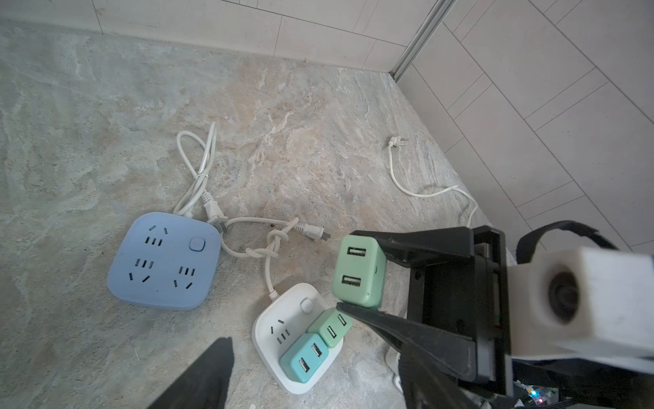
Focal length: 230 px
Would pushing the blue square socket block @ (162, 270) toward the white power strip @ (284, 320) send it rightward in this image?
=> yes
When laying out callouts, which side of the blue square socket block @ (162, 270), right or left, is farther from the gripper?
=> left
